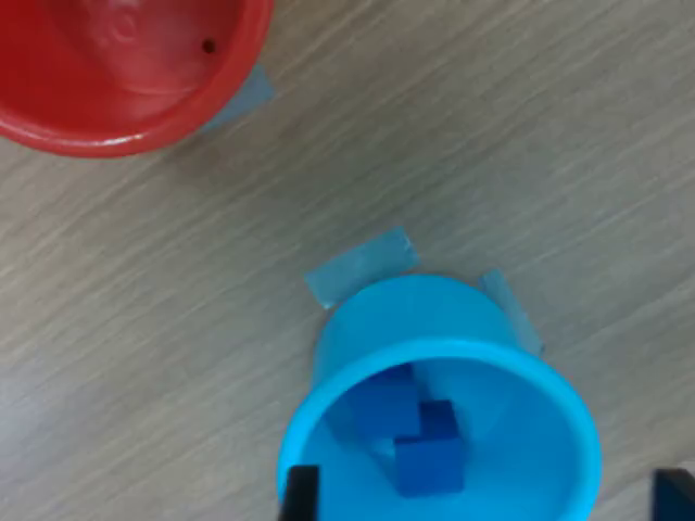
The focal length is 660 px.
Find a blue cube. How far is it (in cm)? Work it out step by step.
Location: (430, 456)
Edges: (429, 402), (429, 495)
Span in the image = 495 - 402 = 93 px
True span ~ 3.6 cm
Distance = focal length * true span / span in the image = 660 * 3.6 / 93 = 25.5 cm
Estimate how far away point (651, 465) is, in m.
0.29
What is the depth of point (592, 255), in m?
0.26
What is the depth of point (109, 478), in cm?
29.6
